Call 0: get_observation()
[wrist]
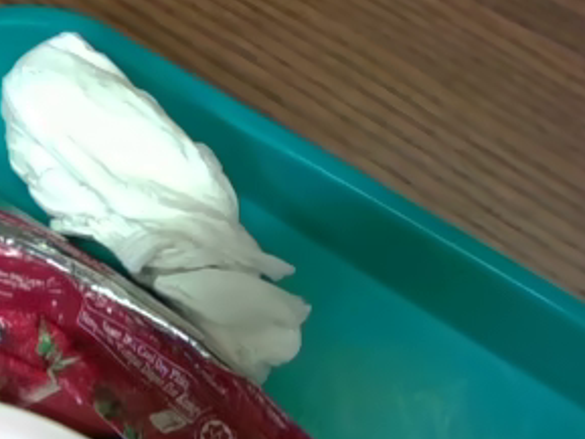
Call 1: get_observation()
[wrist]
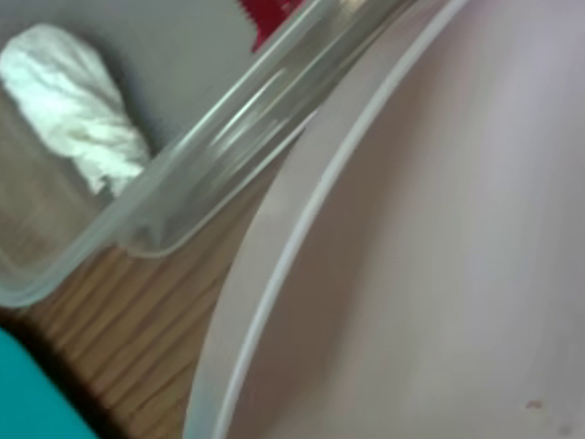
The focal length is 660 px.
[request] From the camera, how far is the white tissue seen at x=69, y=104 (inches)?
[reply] About 10.3 in.
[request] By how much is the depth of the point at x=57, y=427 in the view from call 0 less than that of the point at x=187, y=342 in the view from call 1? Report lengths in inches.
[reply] 7.1 in.
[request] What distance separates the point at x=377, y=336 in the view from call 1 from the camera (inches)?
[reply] About 4.7 in.
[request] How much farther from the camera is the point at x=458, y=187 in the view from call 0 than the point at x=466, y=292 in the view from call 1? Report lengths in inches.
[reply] 1.7 in.
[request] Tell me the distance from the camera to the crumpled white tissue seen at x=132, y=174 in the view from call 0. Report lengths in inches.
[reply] About 5.4 in.
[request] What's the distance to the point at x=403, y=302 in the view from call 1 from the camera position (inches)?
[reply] About 4.7 in.
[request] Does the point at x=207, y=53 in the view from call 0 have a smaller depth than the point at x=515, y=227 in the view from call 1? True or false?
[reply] False.
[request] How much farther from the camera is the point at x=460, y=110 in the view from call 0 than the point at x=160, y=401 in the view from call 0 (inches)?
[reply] About 1.9 in.
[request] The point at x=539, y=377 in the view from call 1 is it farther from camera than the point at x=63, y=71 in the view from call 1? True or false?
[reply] False.
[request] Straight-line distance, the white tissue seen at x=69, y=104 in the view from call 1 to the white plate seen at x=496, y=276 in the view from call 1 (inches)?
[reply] About 7.5 in.
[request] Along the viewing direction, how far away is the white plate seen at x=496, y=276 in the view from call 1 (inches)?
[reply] About 5.3 in.
